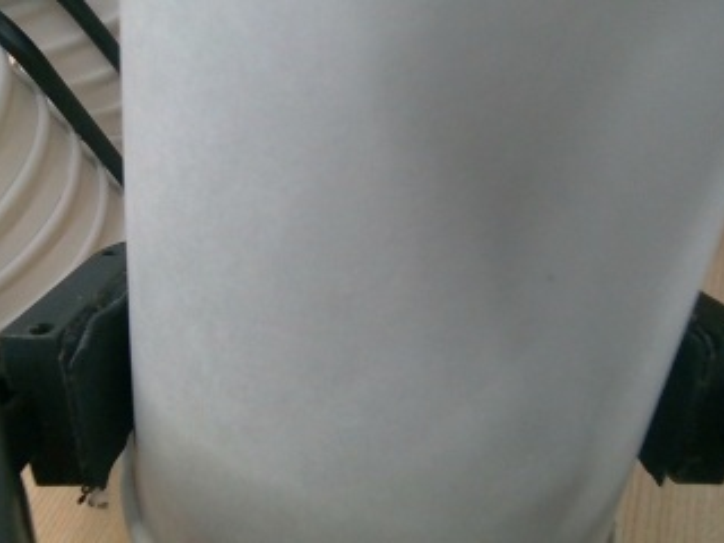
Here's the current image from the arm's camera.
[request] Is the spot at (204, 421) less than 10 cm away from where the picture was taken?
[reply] Yes.
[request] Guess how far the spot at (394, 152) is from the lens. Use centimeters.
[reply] That's 4.6 cm.
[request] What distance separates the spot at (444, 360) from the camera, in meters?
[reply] Somewhere near 0.054 m.
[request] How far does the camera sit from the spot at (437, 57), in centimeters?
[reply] It's about 4.4 cm away.
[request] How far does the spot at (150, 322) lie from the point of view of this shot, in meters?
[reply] Approximately 0.063 m.
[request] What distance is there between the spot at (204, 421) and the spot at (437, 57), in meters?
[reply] They're about 0.050 m apart.
